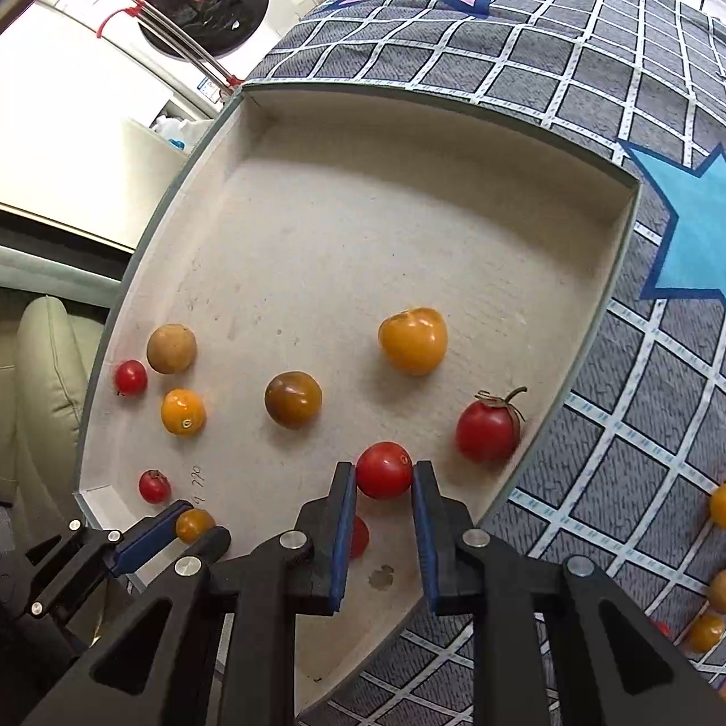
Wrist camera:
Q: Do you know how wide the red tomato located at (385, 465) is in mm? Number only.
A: 19
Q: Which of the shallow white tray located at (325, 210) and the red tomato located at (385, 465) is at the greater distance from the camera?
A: shallow white tray
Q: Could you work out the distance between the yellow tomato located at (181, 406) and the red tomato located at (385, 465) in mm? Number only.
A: 105
